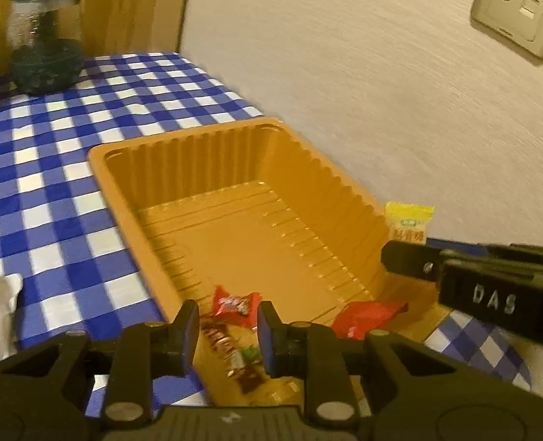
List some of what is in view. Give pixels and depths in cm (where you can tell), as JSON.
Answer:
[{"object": "brown candy", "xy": [235, 350], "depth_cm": 23.1}, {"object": "orange tray", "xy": [124, 196]}]

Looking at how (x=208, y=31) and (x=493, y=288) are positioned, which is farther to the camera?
(x=208, y=31)

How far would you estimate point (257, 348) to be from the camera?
24.6 cm

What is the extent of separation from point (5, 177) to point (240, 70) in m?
0.398

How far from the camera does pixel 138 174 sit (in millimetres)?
311

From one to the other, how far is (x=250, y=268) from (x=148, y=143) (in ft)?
0.478

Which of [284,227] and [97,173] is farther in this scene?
[284,227]

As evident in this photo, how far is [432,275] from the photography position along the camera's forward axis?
0.167 meters

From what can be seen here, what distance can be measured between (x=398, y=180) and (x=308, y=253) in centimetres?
14.7

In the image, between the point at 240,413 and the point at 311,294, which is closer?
the point at 240,413

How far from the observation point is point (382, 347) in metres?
0.087

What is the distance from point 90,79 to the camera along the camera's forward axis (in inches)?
20.02

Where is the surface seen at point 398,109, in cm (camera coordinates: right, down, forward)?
(14.5, -12.3, 37.4)

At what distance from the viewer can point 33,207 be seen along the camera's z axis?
29.7 centimetres

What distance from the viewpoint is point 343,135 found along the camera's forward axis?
0.444 meters

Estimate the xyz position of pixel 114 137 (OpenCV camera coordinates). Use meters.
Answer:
(-0.194, -0.105, 0.410)

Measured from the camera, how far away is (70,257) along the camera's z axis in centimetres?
27.2

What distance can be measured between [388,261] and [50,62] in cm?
50.7
